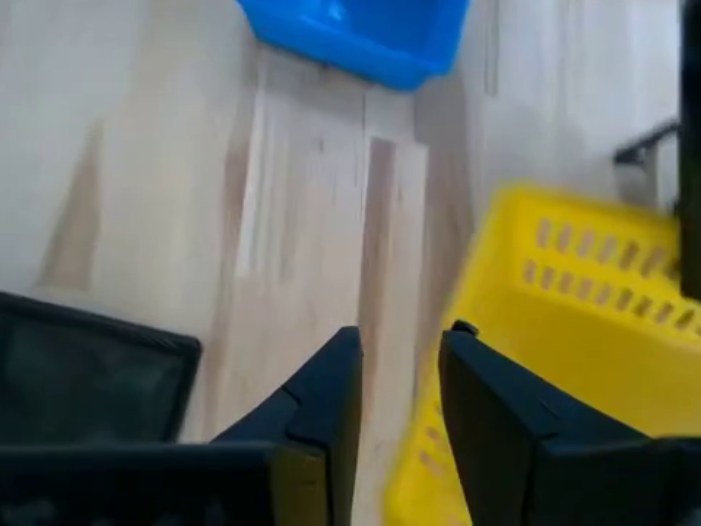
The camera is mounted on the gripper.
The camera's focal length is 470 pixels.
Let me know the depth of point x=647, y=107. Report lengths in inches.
About 15.1 inches.
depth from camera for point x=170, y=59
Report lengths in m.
0.347 metres from the camera.
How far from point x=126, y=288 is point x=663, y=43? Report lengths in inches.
My estimate is 18.6 inches.
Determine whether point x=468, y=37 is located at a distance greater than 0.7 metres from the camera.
no
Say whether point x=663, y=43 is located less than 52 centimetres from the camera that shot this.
yes
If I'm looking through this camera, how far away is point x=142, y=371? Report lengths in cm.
It's 31.0 centimetres away.
